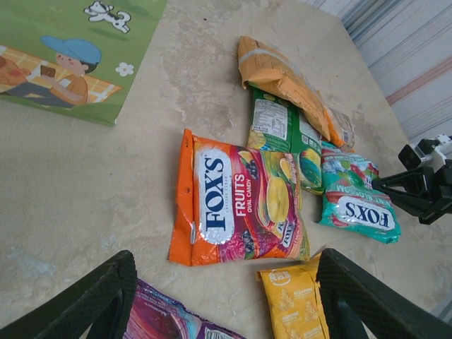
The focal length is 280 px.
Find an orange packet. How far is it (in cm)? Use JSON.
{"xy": [239, 193], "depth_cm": 28.9}
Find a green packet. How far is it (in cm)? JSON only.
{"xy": [270, 130], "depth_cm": 36.6}
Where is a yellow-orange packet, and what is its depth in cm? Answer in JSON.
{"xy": [292, 292], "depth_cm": 27.3}
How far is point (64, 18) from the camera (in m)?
0.160
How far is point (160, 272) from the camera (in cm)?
24.2
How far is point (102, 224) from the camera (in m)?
0.234
